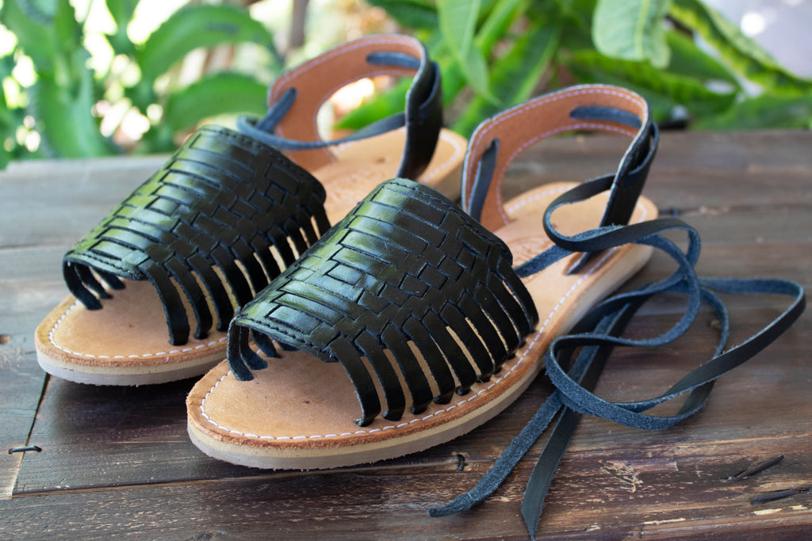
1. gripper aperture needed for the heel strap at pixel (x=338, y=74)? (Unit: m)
0.076 m
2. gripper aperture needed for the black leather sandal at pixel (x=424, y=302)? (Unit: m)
0.097 m
